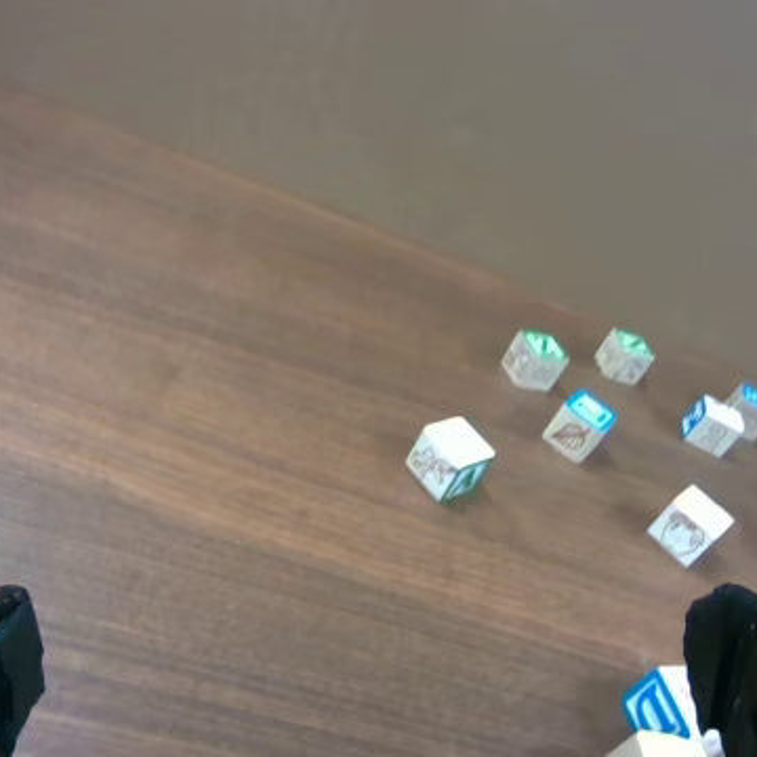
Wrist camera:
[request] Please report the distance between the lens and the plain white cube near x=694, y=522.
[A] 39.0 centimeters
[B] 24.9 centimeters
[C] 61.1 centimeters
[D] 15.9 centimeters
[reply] A
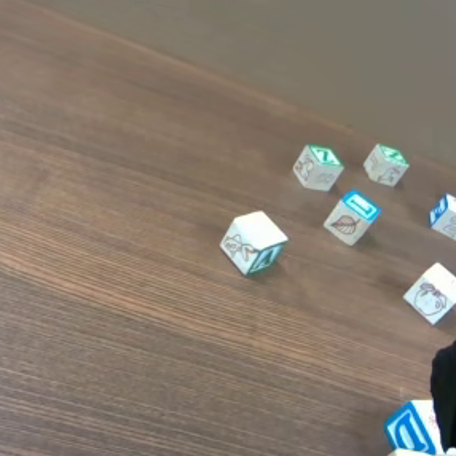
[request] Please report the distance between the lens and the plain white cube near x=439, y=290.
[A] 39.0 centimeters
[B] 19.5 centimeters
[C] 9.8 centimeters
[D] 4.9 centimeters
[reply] A
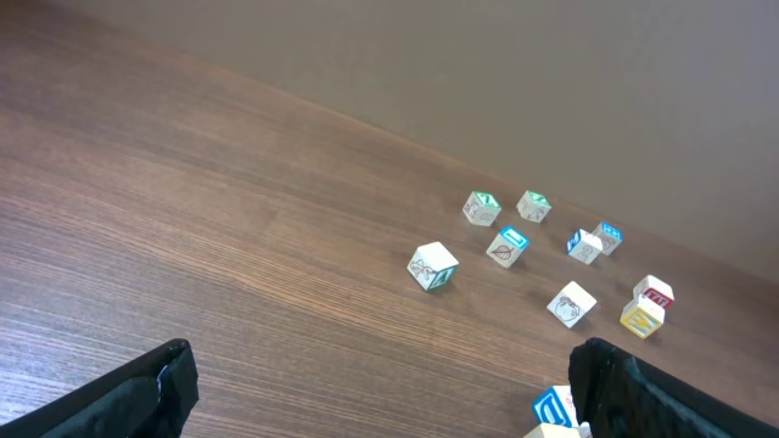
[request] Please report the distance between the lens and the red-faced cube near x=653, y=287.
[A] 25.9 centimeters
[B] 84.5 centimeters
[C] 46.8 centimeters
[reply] C
